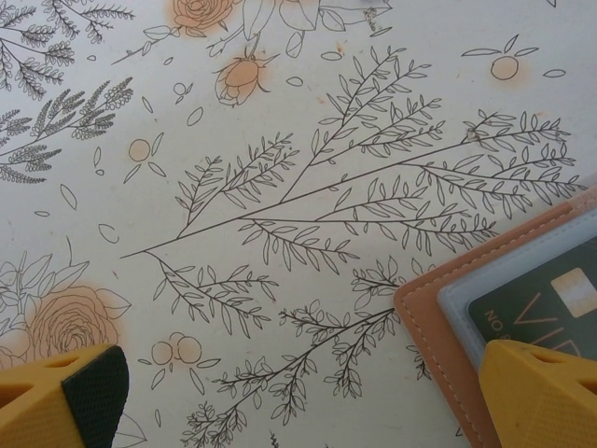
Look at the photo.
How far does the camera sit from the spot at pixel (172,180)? 138 millimeters
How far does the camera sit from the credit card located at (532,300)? 99 millimeters
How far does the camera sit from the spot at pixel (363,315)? 117 millimeters
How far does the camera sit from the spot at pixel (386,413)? 112 millimeters
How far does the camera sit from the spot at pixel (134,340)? 132 millimeters
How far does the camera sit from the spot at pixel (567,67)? 115 millimeters
